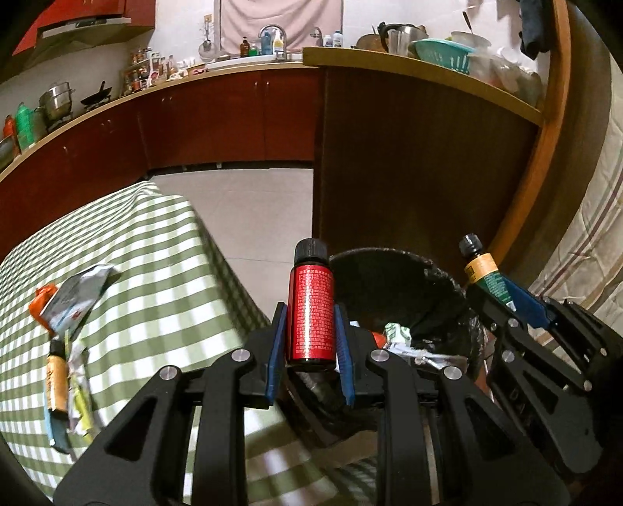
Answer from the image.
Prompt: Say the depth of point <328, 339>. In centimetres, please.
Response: 10.2 centimetres

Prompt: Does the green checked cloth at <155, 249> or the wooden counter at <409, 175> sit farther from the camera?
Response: The wooden counter

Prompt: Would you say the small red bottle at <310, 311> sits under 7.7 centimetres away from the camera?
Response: Nope

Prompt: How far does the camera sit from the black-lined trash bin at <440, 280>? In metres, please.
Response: 0.278 metres

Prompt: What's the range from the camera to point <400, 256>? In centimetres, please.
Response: 29.9 centimetres

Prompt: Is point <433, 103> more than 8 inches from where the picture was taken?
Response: Yep

